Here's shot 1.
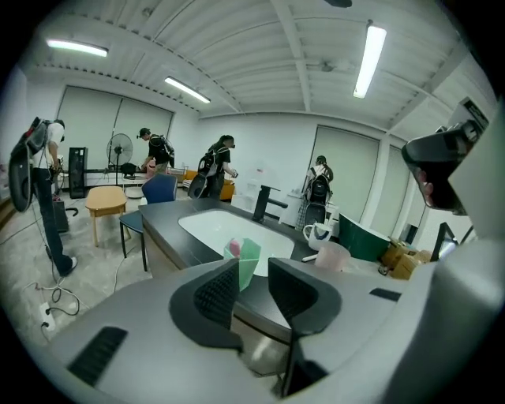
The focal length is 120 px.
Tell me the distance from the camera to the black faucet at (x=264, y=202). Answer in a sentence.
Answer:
The black faucet at (x=264, y=202) appears at a camera distance of 0.58m.
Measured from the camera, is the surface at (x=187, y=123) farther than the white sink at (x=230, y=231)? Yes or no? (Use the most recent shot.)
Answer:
yes
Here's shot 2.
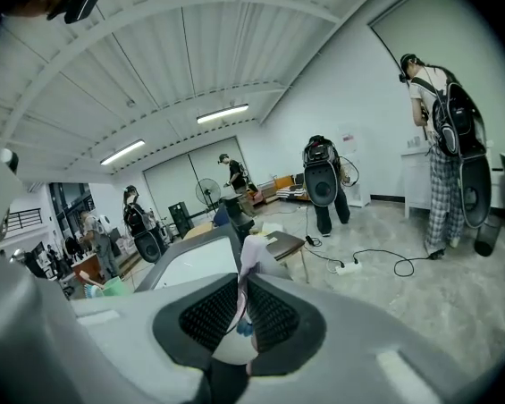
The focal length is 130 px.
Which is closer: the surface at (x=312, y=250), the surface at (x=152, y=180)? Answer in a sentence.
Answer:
Between the surface at (x=312, y=250) and the surface at (x=152, y=180), the one that comes first in depth is the surface at (x=312, y=250).
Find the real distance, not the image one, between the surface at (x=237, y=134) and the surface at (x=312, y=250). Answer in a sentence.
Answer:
distance from the surface at (x=237, y=134) to the surface at (x=312, y=250) is roughly 4.10m
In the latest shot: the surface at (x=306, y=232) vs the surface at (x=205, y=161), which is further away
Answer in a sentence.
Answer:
Comparing the surface at (x=205, y=161) and the surface at (x=306, y=232), the more distant object is the surface at (x=205, y=161).
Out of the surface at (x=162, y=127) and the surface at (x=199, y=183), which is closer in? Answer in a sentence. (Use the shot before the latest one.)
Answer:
Between the surface at (x=162, y=127) and the surface at (x=199, y=183), the one that comes first in depth is the surface at (x=199, y=183).
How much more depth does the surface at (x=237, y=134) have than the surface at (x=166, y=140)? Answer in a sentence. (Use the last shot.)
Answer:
Along the viewing axis, the surface at (x=237, y=134) lies beyond the surface at (x=166, y=140) by 0.89m.
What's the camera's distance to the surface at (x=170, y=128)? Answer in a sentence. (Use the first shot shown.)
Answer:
The distance between the lens and the surface at (x=170, y=128) is 3.08m.
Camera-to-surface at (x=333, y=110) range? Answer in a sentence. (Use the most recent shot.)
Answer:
Relative to the camera, the surface at (x=333, y=110) sits at a depth of 2.03m.
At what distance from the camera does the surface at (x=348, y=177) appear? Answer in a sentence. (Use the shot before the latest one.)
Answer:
The depth at the surface at (x=348, y=177) is 2.31m.
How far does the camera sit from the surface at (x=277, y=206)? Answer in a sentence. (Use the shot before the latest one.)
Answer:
The camera sees the surface at (x=277, y=206) at a depth of 2.95m.
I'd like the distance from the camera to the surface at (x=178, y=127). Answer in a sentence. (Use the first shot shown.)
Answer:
The distance between the lens and the surface at (x=178, y=127) is 3.29m.
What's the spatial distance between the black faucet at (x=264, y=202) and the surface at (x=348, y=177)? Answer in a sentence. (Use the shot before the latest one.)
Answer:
From the black faucet at (x=264, y=202) to the surface at (x=348, y=177) it is 2.83m.
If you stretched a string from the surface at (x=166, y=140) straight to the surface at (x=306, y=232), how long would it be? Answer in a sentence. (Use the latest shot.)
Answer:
The surface at (x=166, y=140) and the surface at (x=306, y=232) are 4.20m apart.
